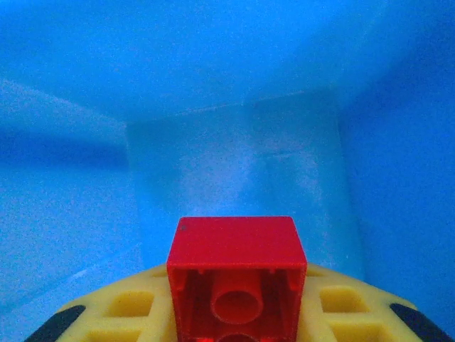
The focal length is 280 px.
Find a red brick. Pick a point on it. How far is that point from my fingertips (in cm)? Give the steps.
Where the fingertips would meet: at (234, 276), depth ≈ 9.3 cm
Red brick: at (236, 249), depth ≈ 6.4 cm
Forward = object depth − fingertip depth = 6.4 − 9.3 = -2.9 cm
Right of the fingertips ≈ 0.0 cm
Down from the fingertips ≈ -1.7 cm
Total distance = √(forward² + right² + down²) = √((-2.9)² + 0.0² + (-1.7)²) = 3.4 cm
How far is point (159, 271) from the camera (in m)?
0.080
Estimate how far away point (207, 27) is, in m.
0.083
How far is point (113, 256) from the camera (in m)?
0.144
